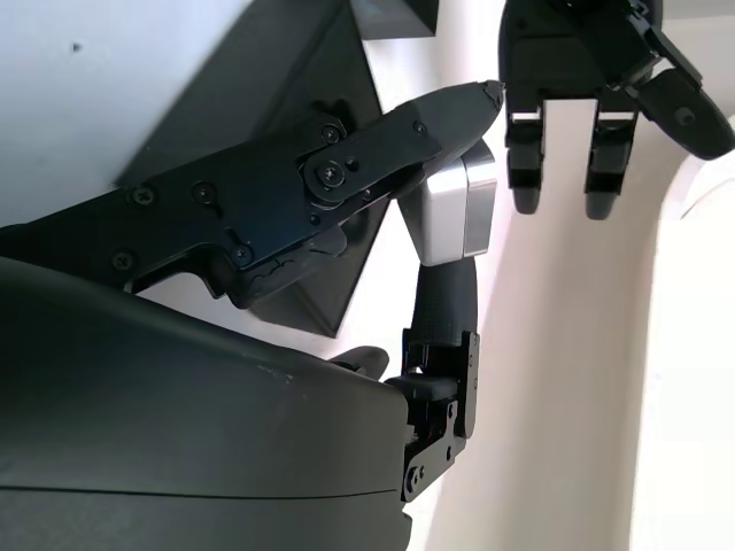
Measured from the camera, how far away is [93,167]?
112 millimetres

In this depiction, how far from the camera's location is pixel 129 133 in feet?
0.393

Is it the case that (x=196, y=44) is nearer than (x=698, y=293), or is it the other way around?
(x=196, y=44)

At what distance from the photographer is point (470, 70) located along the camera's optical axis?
0.409 m

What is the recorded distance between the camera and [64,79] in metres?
0.103

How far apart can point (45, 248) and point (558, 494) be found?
792 mm

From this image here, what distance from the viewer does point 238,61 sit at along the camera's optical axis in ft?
0.439

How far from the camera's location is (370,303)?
0.289 meters

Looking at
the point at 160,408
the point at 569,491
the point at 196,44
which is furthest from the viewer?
the point at 569,491

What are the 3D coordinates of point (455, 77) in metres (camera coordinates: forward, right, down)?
(0.376, 0.065, -0.166)

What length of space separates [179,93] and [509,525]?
0.719 m

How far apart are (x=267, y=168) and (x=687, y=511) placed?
3.055 feet

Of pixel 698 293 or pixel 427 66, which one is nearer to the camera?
pixel 427 66

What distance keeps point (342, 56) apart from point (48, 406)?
0.129 m

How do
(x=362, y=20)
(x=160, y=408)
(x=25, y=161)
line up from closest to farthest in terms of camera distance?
(x=160, y=408), (x=25, y=161), (x=362, y=20)

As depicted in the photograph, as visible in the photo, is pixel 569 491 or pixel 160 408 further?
pixel 569 491

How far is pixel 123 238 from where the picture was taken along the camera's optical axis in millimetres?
70

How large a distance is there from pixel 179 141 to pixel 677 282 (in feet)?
3.300

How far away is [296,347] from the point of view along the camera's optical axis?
0.715 ft

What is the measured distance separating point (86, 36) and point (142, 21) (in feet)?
0.058

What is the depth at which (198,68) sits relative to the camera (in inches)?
5.39

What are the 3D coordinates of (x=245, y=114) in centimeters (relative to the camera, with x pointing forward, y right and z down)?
(11.9, -3.5, -4.3)

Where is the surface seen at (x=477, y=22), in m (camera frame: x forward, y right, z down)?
(0.408, 0.091, -0.232)
